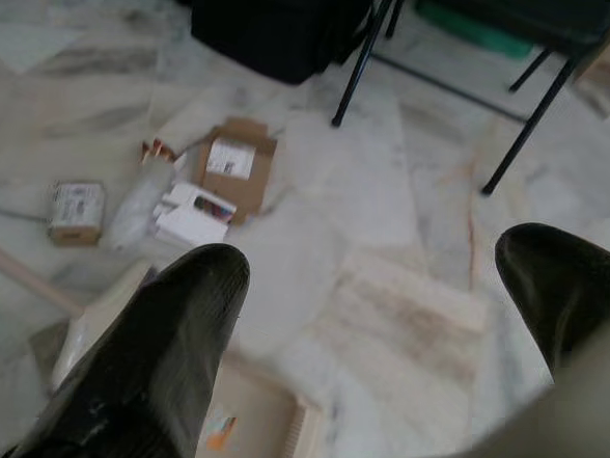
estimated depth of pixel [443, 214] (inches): 37
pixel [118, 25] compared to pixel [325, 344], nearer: pixel [325, 344]
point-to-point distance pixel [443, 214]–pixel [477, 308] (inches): 9
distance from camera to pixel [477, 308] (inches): 33
